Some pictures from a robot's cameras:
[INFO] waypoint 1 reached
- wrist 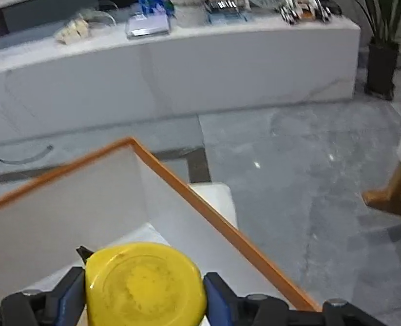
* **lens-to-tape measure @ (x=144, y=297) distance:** 12.0 centimeters
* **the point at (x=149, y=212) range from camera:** 36.3 centimeters
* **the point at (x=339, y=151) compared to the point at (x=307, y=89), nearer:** the point at (x=339, y=151)
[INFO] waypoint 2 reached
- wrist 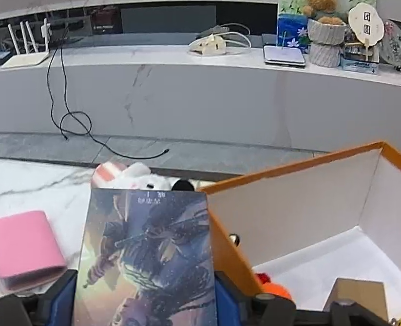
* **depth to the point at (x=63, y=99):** 136.4 centimeters
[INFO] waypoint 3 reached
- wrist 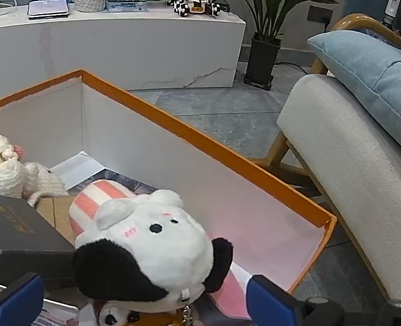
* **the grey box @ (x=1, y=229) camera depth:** 19.2 centimeters
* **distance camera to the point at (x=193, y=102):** 141.2 centimeters
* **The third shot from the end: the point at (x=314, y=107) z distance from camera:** 131.9 centimeters
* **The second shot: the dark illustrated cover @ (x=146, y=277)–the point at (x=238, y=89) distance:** 117.9 centimeters
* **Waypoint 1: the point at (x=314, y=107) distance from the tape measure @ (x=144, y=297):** 130.6 centimeters
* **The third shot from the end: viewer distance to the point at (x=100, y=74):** 118.7 centimeters
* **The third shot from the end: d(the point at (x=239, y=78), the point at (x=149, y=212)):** 97.8 centimeters
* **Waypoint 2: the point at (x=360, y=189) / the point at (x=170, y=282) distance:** 29.9 centimeters
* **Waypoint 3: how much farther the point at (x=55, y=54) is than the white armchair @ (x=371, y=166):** 59.7 centimeters
